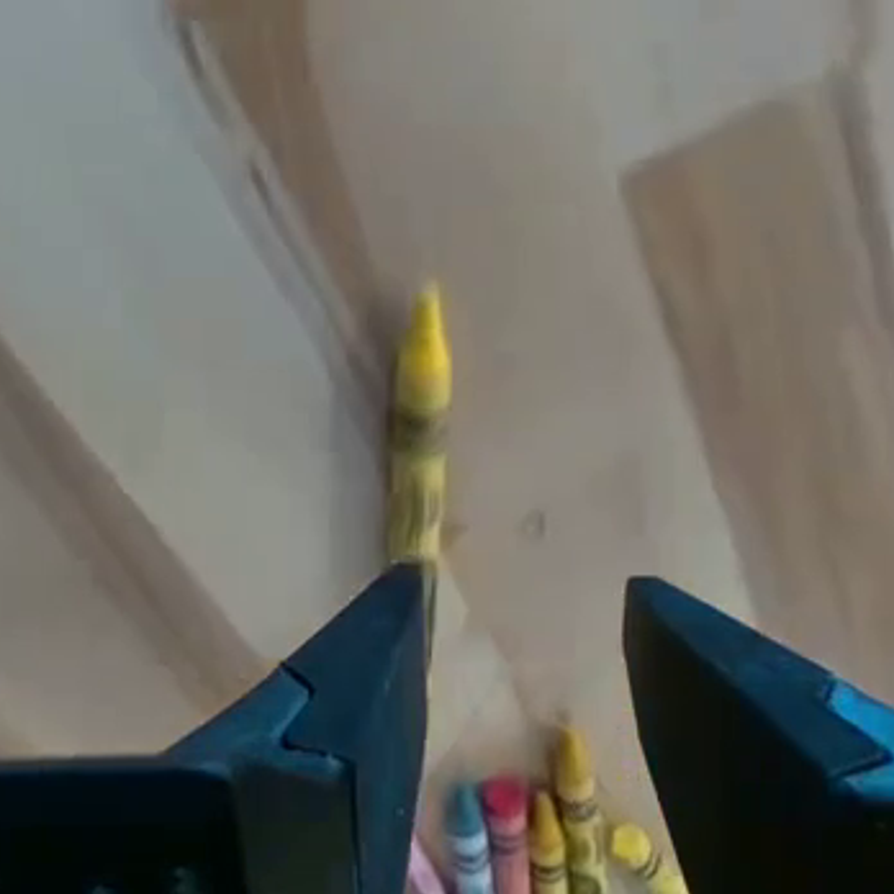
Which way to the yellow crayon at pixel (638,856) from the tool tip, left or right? For the yellow crayon at pixel (638,856), it's right.
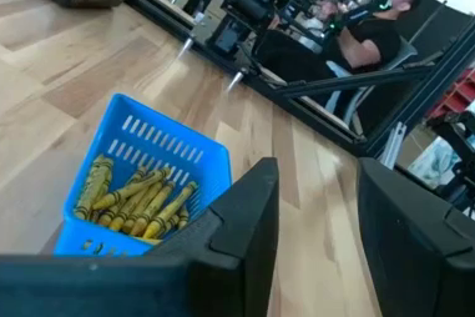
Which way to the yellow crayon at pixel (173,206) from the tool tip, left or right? For the yellow crayon at pixel (173,206), it's left.
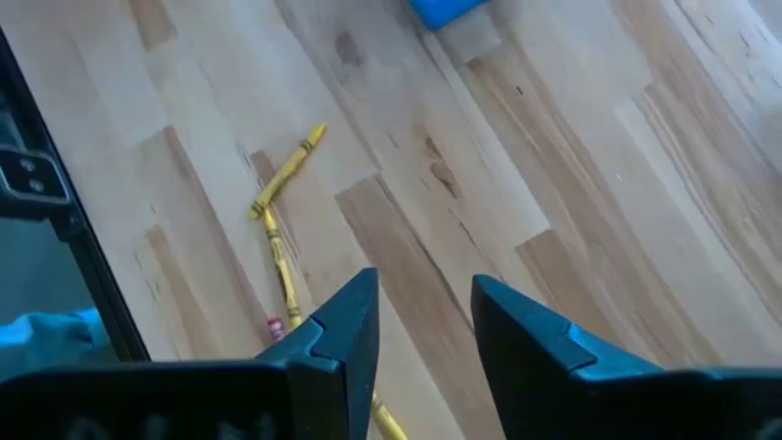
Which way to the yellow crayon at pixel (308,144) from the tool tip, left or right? For the yellow crayon at pixel (308,144), it's left.
